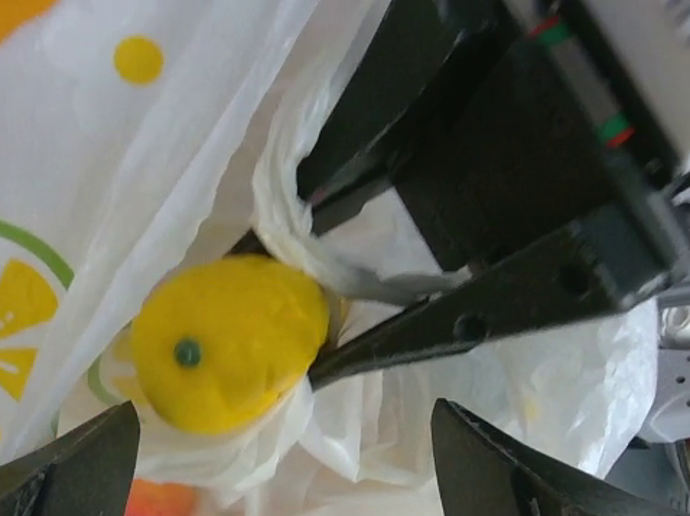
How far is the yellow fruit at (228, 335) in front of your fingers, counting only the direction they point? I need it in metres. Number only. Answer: 0.013
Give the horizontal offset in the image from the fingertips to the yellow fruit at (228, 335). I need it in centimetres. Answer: 1.4 left
